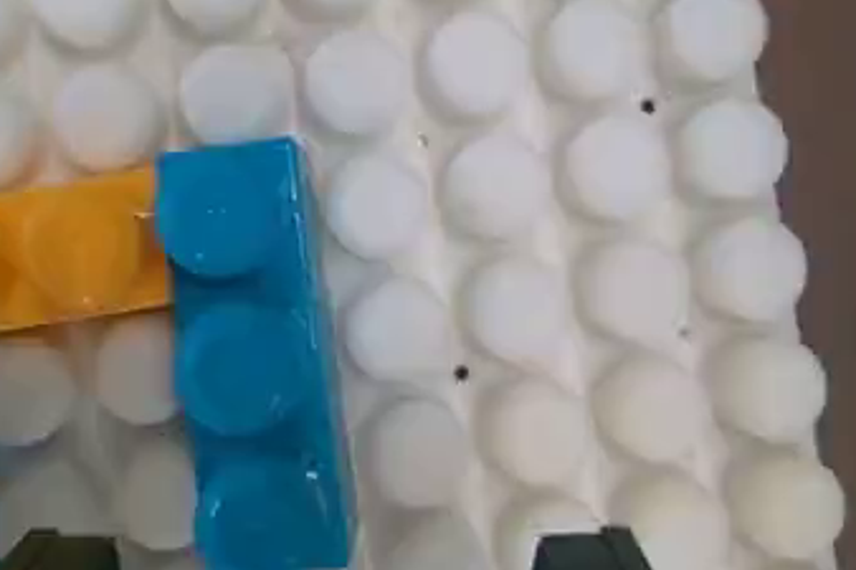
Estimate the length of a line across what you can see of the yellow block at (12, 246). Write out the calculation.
Real span ~ 3.1 cm
Opposite edges: (3, 190), (26, 333)
Span in the image = sqrt((26 - 3)**2 + (333 - 190)**2) = 145 px
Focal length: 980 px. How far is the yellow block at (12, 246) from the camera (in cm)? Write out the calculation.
Depth = focal length * real span / span in the image = 980 * 3.1 / 145 = 21.0 cm
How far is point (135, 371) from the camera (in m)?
0.24
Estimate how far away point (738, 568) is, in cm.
25.8
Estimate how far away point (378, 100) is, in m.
0.25
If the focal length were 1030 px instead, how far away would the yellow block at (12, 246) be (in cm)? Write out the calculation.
Depth = focal length * real span / span in the image = 1030 * 3.1 / 145 = 22.0 cm
